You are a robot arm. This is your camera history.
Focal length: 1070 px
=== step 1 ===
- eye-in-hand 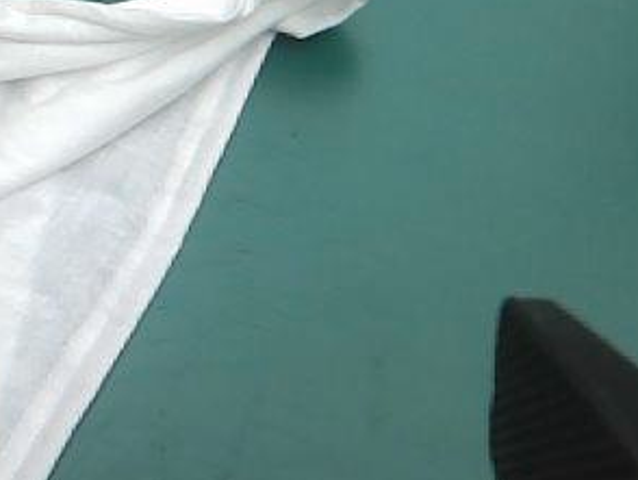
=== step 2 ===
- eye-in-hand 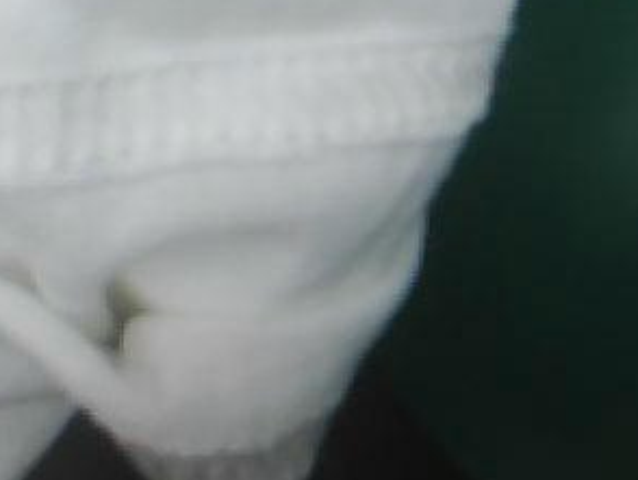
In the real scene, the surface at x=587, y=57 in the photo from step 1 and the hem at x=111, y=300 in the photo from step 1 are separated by 9.1 inches, point to point.
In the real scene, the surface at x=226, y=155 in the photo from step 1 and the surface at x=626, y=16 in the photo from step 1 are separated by 7.6 inches, point to point.
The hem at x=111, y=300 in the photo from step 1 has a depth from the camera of 16.1 inches.
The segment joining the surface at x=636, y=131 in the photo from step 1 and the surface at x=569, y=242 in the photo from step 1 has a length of 2.4 inches.
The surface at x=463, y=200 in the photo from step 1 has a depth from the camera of 17.5 inches.
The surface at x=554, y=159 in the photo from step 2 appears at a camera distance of 4.6 inches.
